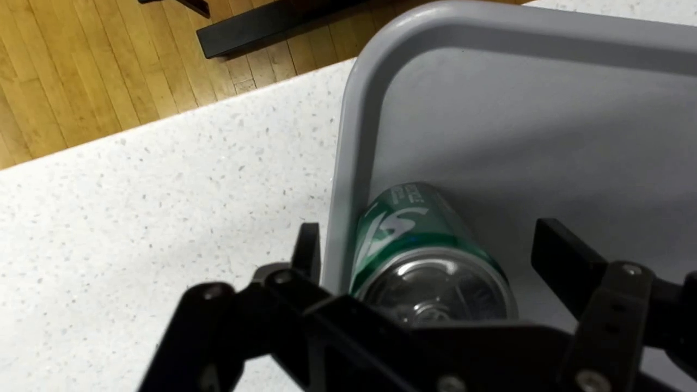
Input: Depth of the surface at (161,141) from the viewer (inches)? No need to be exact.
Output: 9 in
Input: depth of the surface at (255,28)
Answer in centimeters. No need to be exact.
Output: 104 cm
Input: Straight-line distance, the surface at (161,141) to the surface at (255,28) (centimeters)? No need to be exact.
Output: 91 cm
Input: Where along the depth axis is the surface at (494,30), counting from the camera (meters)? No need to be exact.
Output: 0.21 m
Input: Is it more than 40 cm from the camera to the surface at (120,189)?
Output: nope
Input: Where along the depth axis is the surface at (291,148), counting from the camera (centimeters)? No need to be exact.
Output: 24 cm
